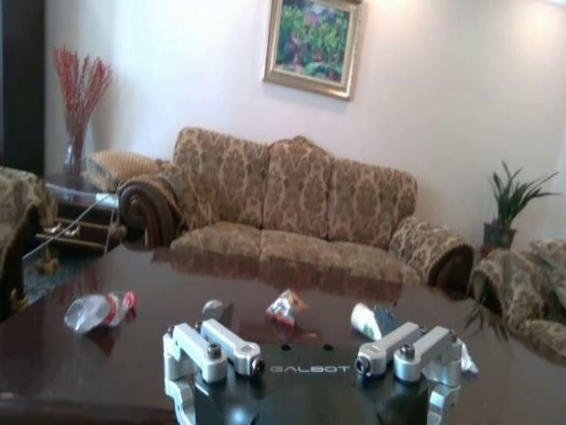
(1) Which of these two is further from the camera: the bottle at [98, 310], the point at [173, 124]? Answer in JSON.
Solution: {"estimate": "point at [173, 124]"}
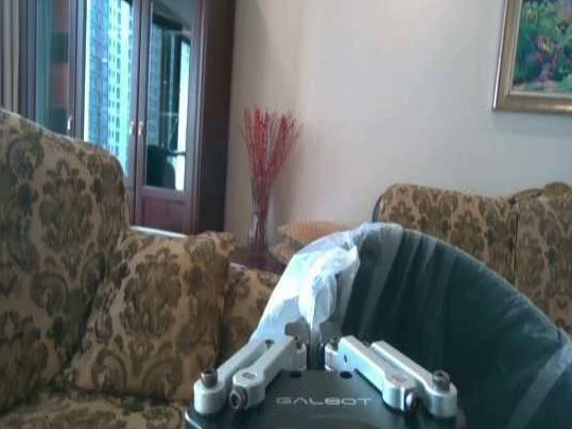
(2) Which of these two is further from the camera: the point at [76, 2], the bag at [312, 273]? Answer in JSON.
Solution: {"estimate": "point at [76, 2]"}
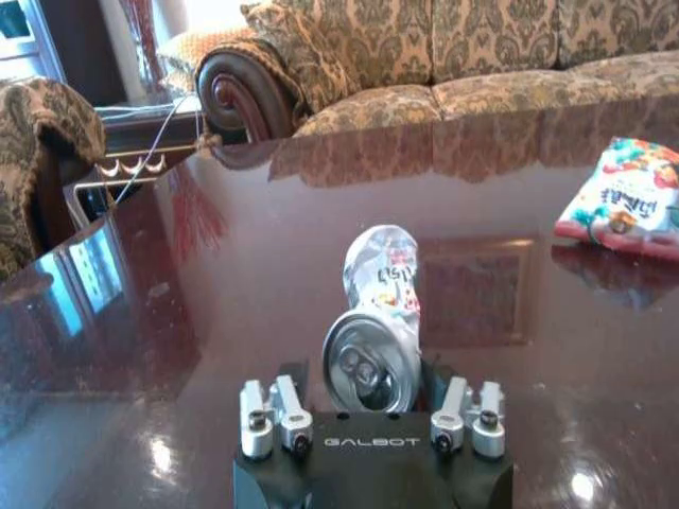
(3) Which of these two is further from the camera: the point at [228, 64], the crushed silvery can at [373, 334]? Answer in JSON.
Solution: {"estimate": "point at [228, 64]"}
